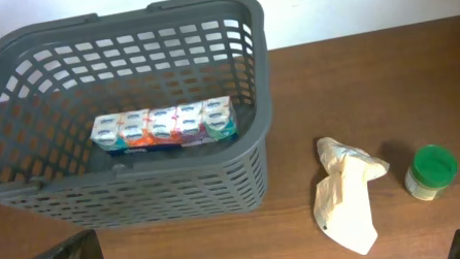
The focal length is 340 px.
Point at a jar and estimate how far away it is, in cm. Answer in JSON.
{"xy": [433, 167], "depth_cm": 52.3}
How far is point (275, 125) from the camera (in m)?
0.707
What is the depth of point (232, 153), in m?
0.358
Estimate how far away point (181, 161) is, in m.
0.359
